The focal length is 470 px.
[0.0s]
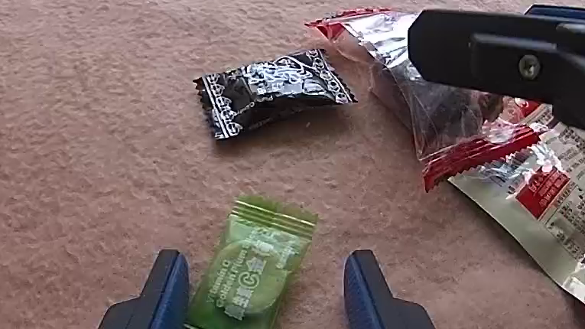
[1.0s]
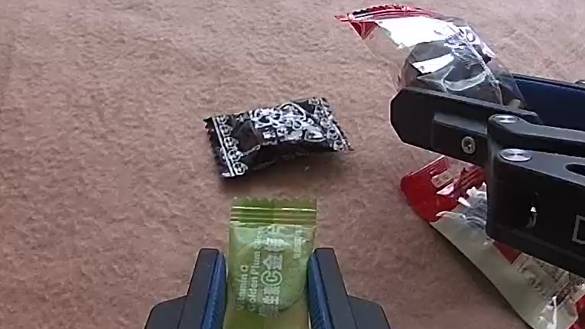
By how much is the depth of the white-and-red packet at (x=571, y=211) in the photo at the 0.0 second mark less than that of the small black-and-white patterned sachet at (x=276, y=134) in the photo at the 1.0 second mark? 3.8 centimetres
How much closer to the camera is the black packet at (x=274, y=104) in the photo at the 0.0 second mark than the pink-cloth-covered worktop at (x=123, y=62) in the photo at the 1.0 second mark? 4.0 centimetres
